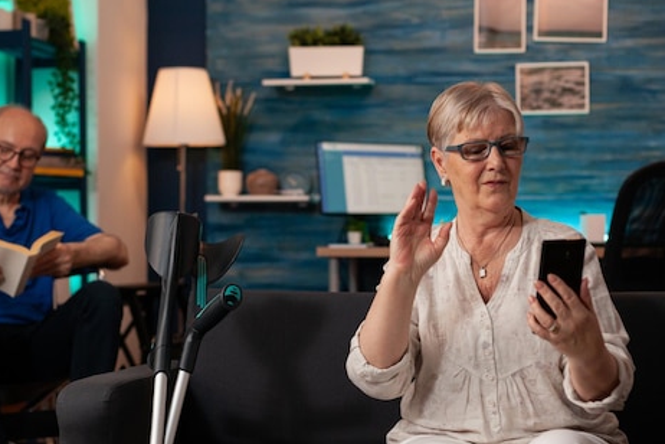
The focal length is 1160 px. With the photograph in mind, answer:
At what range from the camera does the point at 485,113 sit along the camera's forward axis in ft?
7.45

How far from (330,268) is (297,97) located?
964 mm

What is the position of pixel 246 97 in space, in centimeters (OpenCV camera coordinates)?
(-42, -62, 573)

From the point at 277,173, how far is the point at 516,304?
3.54m

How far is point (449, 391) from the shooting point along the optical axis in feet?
7.31

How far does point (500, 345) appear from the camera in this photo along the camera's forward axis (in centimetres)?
222

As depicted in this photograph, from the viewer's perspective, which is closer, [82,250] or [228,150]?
[82,250]

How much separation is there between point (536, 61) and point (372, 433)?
333 cm

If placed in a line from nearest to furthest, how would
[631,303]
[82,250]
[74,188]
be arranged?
[631,303], [82,250], [74,188]

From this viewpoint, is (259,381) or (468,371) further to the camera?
(259,381)

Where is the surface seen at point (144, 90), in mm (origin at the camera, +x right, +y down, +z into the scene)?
(-947, -664, 5829)

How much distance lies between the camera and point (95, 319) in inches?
133

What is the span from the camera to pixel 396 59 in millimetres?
5618

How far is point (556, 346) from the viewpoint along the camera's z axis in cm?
202

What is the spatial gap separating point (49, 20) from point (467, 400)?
3150 millimetres

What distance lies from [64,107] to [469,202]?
116 inches

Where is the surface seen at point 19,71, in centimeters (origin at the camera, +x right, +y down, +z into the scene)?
(-131, -63, 481)

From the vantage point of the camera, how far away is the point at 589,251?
7.52 ft

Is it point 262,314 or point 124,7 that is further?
point 124,7

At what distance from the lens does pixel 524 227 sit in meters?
2.34

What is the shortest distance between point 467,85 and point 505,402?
0.63 meters

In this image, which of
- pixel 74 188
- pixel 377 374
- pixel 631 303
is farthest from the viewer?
pixel 74 188

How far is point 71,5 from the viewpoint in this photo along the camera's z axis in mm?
5037
